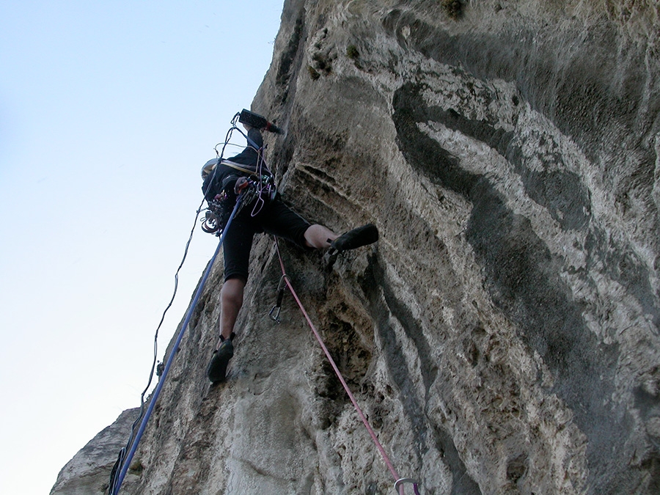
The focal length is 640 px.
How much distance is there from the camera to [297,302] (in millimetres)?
5141

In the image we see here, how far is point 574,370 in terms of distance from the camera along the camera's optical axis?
268 cm

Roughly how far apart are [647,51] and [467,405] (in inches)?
71.0

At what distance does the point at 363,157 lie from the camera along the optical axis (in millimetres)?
4926

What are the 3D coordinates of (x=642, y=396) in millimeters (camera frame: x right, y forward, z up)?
(1104, 2262, -527)

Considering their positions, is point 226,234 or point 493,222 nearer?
point 493,222

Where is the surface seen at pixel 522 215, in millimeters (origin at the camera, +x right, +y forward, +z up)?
(961, 3191, 161)

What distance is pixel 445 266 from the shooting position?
3.72 metres

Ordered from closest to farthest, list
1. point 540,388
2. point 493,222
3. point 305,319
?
point 540,388 → point 493,222 → point 305,319

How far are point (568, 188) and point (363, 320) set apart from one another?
2161 millimetres

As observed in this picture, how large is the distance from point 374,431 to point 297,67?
4361mm

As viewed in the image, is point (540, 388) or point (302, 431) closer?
point (540, 388)

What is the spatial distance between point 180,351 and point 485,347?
175 inches

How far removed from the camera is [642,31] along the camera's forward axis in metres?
2.52

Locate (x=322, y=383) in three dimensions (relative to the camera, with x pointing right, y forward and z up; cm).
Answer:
(-5, 453, -96)

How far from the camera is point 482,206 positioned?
11.4 feet

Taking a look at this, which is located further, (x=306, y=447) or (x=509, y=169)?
(x=306, y=447)

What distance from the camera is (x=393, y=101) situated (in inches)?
169

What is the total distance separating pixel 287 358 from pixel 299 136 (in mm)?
2062

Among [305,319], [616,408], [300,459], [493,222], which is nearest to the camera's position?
[616,408]

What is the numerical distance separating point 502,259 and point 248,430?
228 centimetres

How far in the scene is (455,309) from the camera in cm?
355

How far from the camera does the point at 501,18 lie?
324 cm
